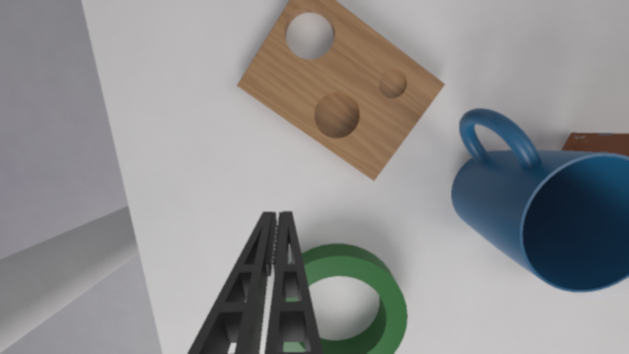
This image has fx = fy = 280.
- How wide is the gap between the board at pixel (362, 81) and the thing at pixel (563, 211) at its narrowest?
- 2.5 cm
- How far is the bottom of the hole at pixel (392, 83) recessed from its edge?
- 0.4 cm
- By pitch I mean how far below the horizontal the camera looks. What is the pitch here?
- 80 deg
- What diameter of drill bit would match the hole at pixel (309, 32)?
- 3.6 cm
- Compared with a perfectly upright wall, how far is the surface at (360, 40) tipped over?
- 90 deg
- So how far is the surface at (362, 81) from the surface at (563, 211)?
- 17.3 cm
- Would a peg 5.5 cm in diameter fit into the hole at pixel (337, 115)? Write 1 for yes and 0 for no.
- 0
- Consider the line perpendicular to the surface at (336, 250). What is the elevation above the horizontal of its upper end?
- 0 deg
